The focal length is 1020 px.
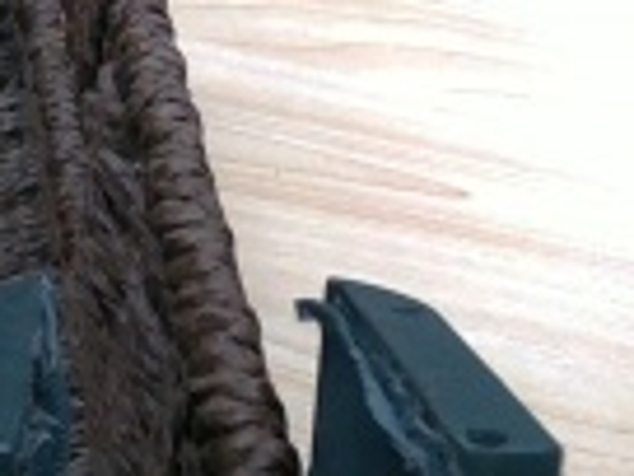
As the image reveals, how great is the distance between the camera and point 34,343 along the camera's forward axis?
8.9 centimetres

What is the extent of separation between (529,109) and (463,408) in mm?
272

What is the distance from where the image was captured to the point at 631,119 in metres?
0.35

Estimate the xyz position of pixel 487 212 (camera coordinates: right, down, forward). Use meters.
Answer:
(0.047, -0.007, 0.309)

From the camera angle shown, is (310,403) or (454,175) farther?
(454,175)

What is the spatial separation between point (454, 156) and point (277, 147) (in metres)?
0.05

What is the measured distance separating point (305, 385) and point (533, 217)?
9.4cm

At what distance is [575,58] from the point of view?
0.37m

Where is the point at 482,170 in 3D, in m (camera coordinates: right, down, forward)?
(0.047, -0.020, 0.320)

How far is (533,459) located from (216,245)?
0.206 feet

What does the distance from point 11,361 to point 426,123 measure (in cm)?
25.8

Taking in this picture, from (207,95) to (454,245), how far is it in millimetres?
89

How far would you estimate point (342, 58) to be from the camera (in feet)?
1.14

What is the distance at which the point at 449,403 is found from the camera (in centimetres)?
8.3

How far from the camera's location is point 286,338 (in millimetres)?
264

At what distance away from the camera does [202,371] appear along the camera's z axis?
0.11 meters

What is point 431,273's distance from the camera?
11.34 inches

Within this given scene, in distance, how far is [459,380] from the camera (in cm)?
8.7

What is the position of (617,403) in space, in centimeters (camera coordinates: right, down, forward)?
(7.3, 4.2, 27.0)
